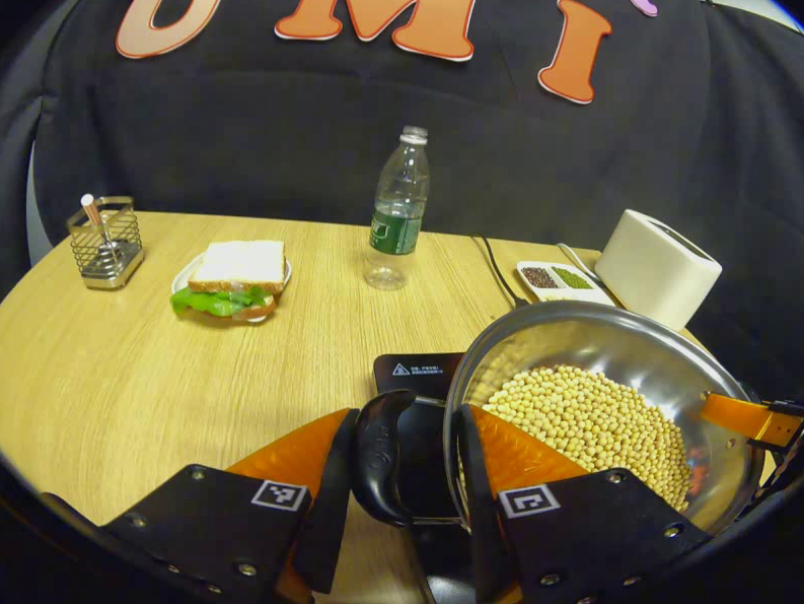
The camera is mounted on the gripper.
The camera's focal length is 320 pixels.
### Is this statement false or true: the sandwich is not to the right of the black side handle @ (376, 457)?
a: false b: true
b: true

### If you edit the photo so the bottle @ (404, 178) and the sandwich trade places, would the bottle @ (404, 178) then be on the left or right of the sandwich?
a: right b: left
b: left

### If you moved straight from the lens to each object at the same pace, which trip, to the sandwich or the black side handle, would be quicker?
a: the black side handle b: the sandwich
a: the black side handle

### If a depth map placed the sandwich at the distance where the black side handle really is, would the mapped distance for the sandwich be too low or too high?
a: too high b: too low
b: too low

